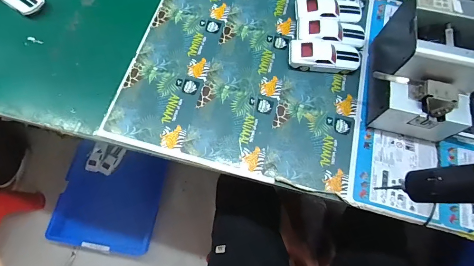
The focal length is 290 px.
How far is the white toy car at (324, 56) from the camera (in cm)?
54.4
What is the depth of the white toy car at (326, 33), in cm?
56.3
